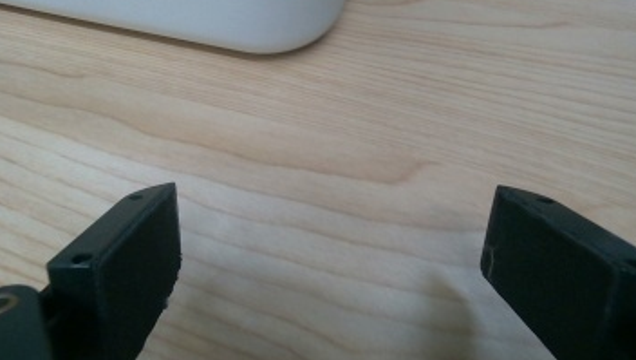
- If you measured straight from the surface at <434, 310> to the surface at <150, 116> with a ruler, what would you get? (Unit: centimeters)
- About 11.4 cm.
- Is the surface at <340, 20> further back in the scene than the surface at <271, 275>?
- Yes.
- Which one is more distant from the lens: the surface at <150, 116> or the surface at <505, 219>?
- The surface at <150, 116>.
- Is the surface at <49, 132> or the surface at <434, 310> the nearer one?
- The surface at <434, 310>.
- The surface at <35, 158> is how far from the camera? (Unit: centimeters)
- About 12.7 cm.
